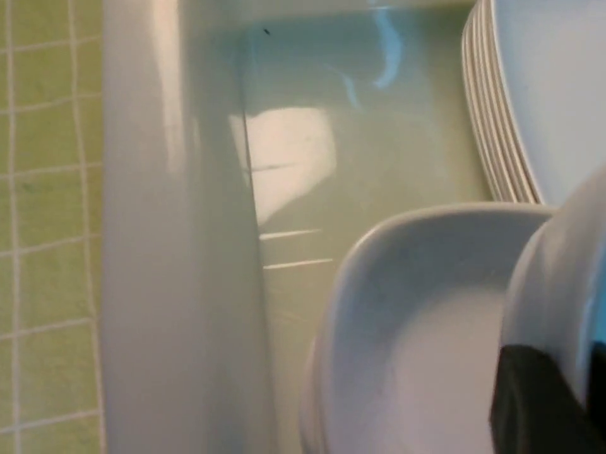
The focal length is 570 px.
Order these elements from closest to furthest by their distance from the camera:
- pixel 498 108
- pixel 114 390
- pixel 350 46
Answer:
pixel 114 390
pixel 498 108
pixel 350 46

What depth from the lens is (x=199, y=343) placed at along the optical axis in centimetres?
18.0

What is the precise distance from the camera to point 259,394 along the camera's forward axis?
291 millimetres

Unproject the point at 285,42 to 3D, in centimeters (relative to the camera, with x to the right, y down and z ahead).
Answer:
(-1.1, -12.3, 38.7)

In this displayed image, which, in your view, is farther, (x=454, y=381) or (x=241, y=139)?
(x=241, y=139)

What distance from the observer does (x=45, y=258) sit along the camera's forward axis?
1.109ft

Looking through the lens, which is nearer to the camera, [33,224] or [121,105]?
[121,105]

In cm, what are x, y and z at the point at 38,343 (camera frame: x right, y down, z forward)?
(-14.1, 6.3, 31.9)

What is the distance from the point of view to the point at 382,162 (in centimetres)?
35.0

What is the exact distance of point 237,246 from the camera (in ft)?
0.903

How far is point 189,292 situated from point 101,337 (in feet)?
0.094

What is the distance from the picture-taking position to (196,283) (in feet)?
0.613

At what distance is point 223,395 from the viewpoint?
195mm

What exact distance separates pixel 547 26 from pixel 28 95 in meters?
0.318

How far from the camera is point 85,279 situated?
33.2cm

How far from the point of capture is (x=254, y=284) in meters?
0.310

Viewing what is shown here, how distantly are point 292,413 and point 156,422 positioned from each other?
0.137 m

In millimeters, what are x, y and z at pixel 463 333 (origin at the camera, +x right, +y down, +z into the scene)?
(61, 41, 214)

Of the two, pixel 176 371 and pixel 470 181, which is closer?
pixel 176 371

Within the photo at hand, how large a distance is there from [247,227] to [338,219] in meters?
0.054

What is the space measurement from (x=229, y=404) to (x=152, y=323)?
4.5 cm

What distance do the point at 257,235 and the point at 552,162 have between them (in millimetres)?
164

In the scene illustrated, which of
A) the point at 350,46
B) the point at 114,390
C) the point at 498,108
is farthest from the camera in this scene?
the point at 350,46
